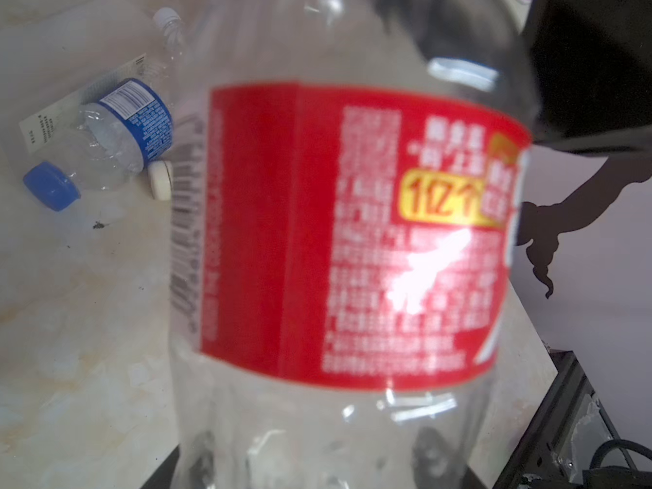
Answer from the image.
[request] In a list sorted by decreasing x-coordinate, would an object exactly at the image centre come after or before the white cap near (159, 168)?
[reply] before
[request] A puck slides from the white cap near (159, 168) horizontally toward the right border of the image. Will it go over the image's central vertical line?
[reply] yes
